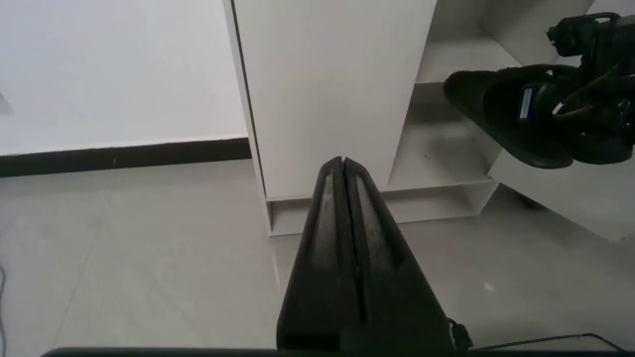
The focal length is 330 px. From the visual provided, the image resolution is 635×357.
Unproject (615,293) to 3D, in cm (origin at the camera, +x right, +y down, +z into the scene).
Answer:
(60.1, 22.2, 63.8)

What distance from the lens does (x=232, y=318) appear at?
1.908 feet

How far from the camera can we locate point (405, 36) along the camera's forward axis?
385 mm

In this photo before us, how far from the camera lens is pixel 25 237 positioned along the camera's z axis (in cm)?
66.4

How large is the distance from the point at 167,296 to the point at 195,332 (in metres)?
0.094

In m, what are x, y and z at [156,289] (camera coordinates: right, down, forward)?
(-0.306, 0.203, 0.611)

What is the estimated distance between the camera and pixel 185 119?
27.51 inches

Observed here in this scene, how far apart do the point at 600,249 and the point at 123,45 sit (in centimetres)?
105.5

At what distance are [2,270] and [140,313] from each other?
12.08 inches

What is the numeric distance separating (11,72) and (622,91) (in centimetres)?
88.4

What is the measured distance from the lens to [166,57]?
1.973 feet

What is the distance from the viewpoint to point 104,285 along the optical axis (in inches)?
24.19

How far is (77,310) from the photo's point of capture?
584 mm

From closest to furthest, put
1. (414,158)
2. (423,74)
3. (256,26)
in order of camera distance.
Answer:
(256,26) < (423,74) < (414,158)

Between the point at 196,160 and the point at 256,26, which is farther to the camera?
the point at 196,160

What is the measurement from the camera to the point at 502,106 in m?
0.358

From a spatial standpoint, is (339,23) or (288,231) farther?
(288,231)

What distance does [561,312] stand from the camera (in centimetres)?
61.2

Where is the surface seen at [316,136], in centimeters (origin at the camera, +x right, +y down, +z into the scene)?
(-0.1, -6.9, 48.2)

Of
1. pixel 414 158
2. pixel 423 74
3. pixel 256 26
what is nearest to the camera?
pixel 256 26

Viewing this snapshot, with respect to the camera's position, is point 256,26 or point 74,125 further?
point 74,125

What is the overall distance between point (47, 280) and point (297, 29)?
670 mm

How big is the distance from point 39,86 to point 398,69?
667 millimetres
